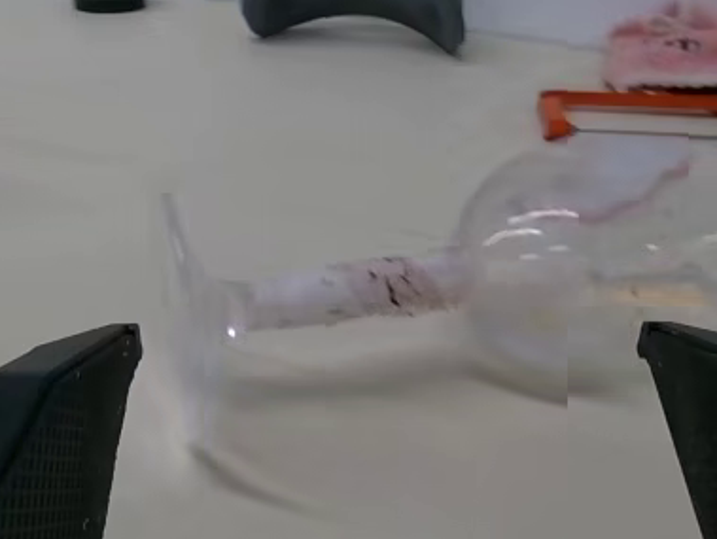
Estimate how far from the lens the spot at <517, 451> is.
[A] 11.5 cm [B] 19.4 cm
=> B
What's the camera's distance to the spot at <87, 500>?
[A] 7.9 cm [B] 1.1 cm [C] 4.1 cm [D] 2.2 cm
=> A
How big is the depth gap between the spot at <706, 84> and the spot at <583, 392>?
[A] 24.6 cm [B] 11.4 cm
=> A
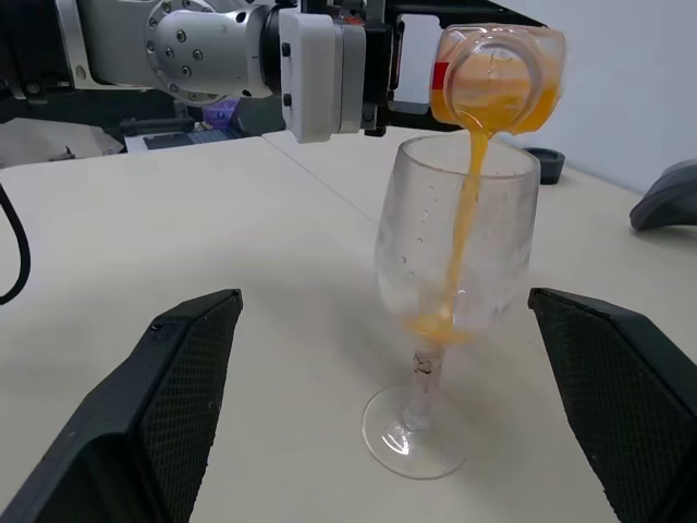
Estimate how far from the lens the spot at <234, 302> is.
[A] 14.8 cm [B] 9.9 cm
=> B
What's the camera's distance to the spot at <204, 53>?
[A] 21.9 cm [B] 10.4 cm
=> A
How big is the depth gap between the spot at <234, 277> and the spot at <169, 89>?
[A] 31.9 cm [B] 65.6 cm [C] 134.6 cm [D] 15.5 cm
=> D
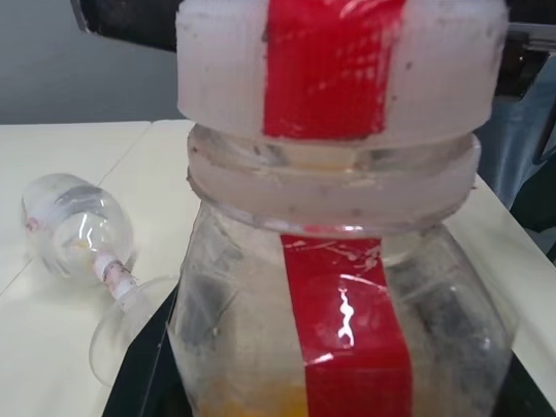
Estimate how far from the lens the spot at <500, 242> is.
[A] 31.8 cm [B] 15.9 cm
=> A
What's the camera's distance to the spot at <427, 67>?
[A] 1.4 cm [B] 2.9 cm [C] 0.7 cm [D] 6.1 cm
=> D
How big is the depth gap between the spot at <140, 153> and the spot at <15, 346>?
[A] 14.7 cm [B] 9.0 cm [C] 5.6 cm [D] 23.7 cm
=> D
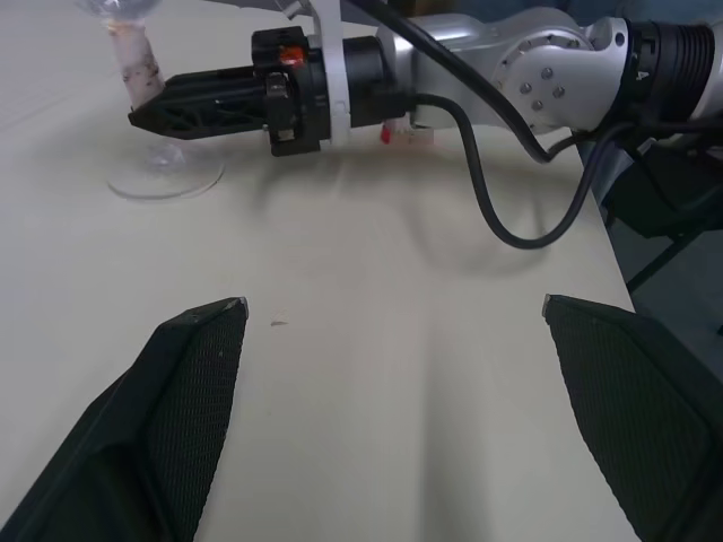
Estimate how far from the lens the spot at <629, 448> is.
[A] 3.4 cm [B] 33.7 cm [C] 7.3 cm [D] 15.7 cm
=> C
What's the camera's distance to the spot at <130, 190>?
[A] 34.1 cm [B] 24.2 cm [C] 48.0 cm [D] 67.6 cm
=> B
